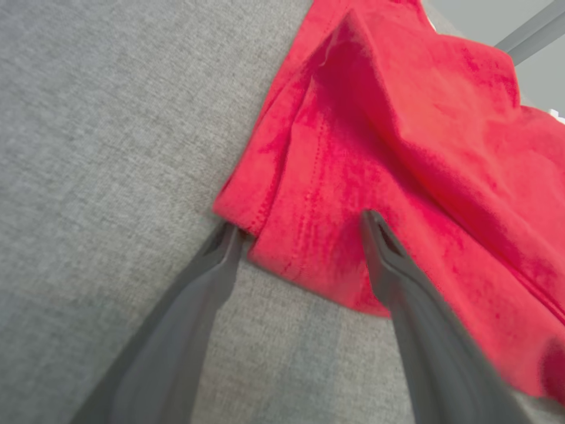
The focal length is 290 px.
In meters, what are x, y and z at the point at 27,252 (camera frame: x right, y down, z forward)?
(-0.063, 0.010, 0.072)

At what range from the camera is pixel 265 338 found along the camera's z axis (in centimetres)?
8.9

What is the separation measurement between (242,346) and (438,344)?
5.3 cm

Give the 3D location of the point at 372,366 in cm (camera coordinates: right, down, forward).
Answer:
(3.2, 5.5, 10.2)

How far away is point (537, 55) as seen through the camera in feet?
1.62

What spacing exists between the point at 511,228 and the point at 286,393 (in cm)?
11.9

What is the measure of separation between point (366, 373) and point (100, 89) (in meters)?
0.13

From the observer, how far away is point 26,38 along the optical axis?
0.08 m

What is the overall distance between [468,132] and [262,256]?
14.0 centimetres

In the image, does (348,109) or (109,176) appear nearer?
(109,176)

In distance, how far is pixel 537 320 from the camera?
122 mm

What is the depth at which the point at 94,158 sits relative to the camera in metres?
0.08

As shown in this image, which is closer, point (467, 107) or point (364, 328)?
point (364, 328)

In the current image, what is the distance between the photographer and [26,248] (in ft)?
0.23

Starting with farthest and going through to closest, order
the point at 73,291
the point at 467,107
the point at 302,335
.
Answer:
the point at 467,107
the point at 302,335
the point at 73,291

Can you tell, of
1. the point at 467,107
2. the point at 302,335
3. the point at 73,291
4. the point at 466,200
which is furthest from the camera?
the point at 467,107

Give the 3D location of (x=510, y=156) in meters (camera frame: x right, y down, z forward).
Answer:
(0.141, -0.034, 0.168)

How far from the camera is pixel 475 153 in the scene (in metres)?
0.15

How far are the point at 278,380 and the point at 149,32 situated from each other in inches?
4.89

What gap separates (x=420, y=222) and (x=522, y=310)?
0.204ft

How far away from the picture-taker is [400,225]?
0.375ft

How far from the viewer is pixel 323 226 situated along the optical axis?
10.3 centimetres

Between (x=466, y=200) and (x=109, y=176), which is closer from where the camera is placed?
(x=109, y=176)
